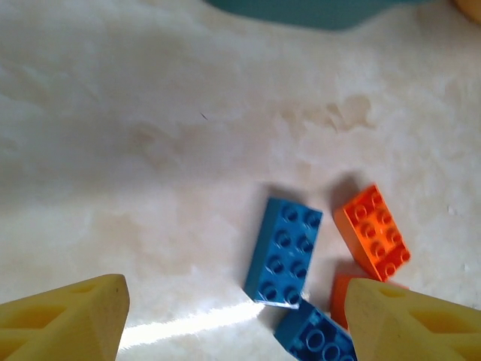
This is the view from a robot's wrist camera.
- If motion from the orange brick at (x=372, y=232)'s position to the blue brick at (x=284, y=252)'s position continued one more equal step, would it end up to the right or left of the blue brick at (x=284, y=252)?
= left
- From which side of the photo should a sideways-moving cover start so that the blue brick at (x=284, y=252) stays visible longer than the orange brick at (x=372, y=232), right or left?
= right
